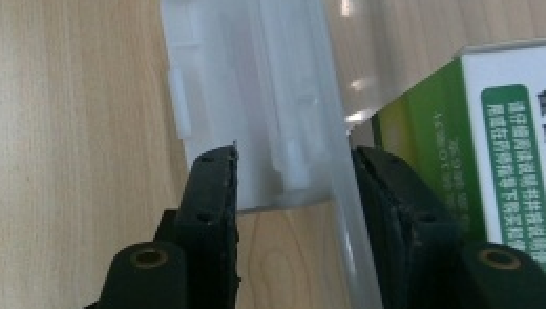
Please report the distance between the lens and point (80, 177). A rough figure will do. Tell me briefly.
Maybe 0.17 metres.
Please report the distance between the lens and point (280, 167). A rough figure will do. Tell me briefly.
Maybe 0.07 metres.
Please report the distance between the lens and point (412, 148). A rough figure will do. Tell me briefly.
Maybe 0.10 metres.
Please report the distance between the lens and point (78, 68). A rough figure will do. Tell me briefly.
Maybe 0.18 metres.
